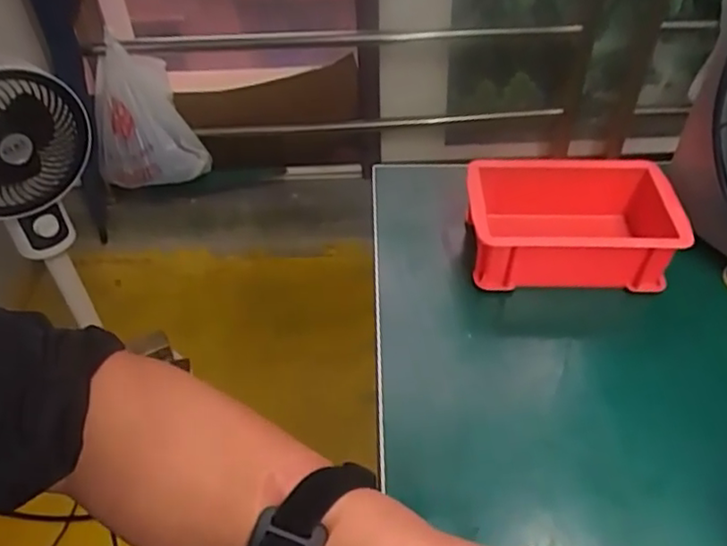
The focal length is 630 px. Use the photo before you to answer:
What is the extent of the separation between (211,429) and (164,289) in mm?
1520

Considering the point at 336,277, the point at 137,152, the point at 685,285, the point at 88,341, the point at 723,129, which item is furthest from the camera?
the point at 336,277

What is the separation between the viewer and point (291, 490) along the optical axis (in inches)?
11.67

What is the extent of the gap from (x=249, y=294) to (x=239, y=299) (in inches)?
1.43

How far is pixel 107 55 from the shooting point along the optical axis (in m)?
1.413

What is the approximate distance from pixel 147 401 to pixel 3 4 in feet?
4.299

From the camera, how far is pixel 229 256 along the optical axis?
5.675 ft

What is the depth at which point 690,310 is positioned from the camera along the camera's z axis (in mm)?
458

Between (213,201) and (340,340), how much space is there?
1.622ft

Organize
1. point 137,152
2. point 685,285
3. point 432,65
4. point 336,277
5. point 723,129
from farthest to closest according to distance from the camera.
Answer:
point 336,277 → point 137,152 → point 432,65 → point 685,285 → point 723,129

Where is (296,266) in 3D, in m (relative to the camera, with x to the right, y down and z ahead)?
(-0.181, -0.018, 1.699)

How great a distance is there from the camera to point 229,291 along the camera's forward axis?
5.686 feet

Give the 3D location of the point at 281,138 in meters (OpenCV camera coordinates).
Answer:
(-0.203, -0.331, 1.548)

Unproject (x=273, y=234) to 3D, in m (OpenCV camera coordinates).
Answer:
(-0.244, -0.103, 1.697)

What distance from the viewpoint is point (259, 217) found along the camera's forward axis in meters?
1.677

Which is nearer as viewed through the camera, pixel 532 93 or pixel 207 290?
pixel 532 93

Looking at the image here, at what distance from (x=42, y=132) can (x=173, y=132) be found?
0.525 meters

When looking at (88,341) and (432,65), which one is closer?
(88,341)

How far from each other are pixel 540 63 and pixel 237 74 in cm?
68.4

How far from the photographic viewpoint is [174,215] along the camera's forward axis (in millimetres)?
1681

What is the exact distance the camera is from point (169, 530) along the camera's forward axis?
31.6cm

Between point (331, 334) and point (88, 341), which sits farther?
point (331, 334)

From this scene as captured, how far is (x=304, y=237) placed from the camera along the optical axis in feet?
5.537
